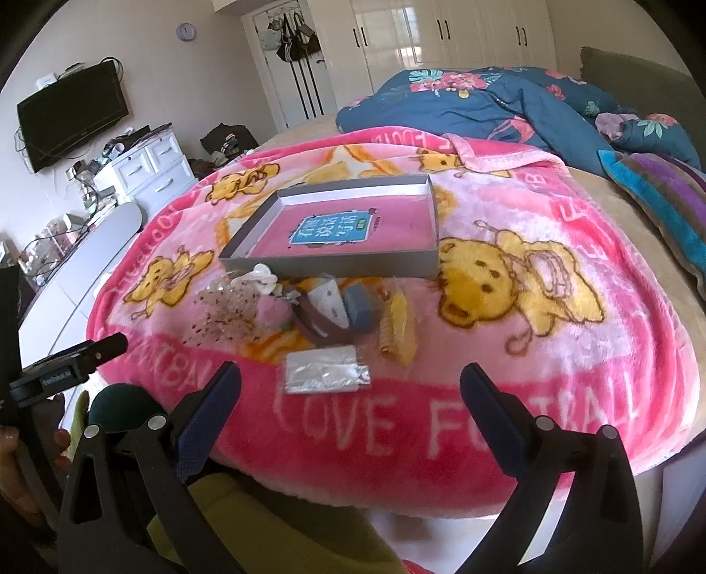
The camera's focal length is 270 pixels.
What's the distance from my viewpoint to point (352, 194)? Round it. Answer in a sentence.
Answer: Along the camera's viewing axis, point (352, 194) is 0.49 m out.
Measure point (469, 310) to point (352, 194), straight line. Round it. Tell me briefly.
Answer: Straight-line distance, point (469, 310) to point (352, 194): 0.33 m.
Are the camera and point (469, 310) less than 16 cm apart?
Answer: nope
